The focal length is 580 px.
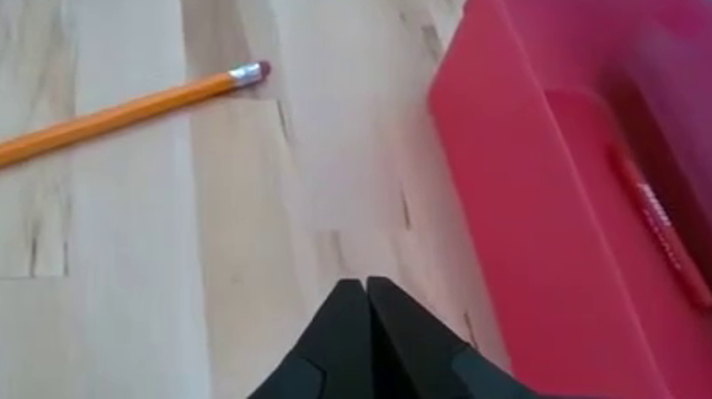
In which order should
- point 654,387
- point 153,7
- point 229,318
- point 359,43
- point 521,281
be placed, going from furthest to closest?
point 359,43 → point 153,7 → point 521,281 → point 229,318 → point 654,387

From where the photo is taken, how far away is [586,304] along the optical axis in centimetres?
18.4

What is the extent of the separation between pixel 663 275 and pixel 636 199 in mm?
38

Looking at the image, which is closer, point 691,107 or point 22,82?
point 22,82

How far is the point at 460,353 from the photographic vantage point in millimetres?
76

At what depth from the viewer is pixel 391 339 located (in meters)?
0.080

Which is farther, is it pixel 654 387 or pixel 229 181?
pixel 229 181

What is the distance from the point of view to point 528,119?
8.14 inches

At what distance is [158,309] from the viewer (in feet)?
0.605

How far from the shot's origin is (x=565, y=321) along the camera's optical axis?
194 mm

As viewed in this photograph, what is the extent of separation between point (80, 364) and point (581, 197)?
16.1 cm

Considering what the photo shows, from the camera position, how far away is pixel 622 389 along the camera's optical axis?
0.173 m

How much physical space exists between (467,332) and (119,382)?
0.127m

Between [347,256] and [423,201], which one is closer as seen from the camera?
[347,256]

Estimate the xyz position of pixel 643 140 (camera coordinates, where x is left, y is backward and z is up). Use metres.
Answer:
(-0.142, -0.306, 0.029)

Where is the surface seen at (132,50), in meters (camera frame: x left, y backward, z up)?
(0.093, -0.233, 0.062)

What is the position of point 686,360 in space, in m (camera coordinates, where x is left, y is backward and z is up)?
(-0.136, -0.253, -0.067)

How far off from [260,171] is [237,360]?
0.076 m

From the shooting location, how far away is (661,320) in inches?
10.26

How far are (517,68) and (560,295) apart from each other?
0.079 m

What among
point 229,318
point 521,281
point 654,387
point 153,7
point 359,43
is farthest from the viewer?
point 359,43

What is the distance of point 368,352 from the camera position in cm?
7.6

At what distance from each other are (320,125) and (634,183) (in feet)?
0.510
